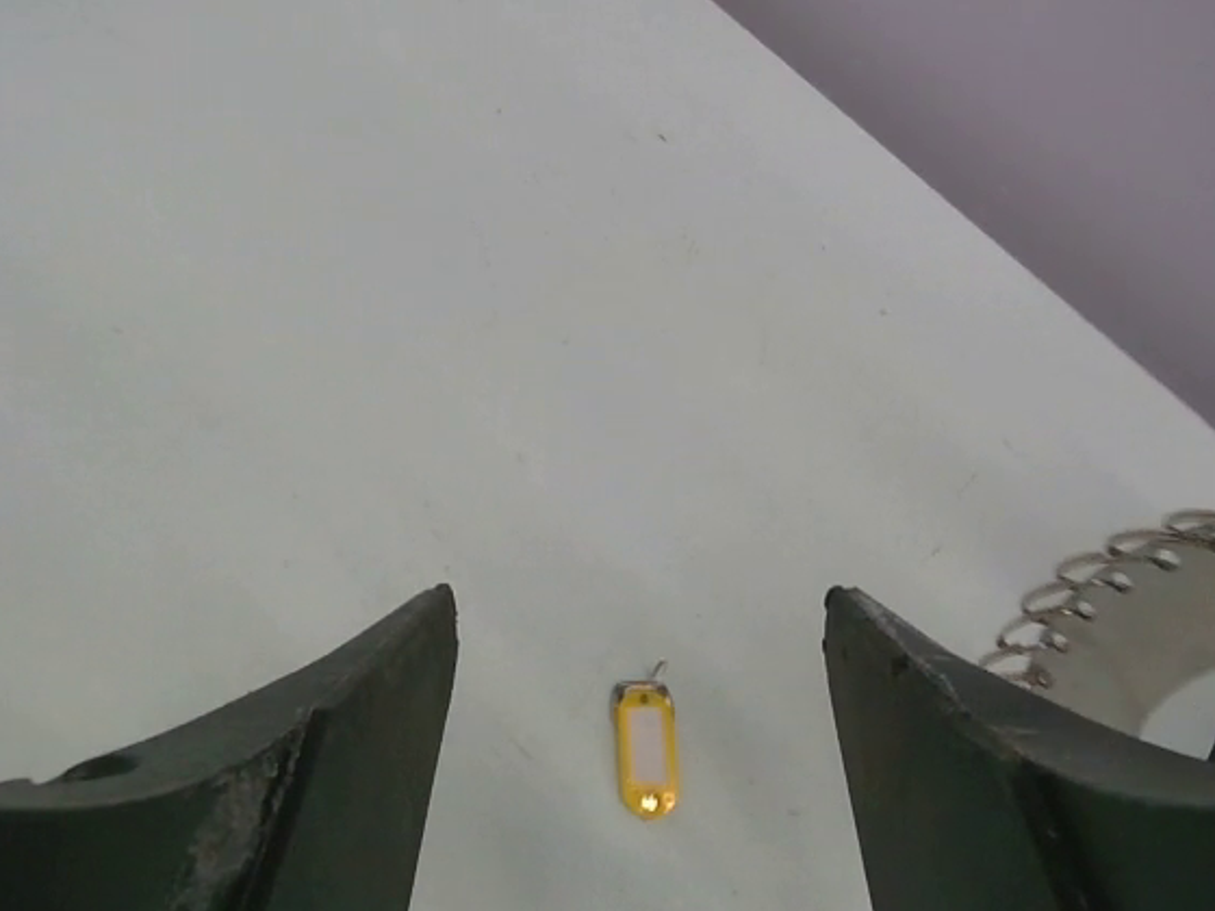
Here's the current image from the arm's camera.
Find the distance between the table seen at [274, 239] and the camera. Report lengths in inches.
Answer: 16.0 in
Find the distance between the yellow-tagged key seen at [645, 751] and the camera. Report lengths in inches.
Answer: 12.9 in
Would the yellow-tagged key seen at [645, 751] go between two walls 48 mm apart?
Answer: yep
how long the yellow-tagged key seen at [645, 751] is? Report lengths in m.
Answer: 0.052 m
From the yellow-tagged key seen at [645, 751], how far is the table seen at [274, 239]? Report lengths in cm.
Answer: 29.7 cm
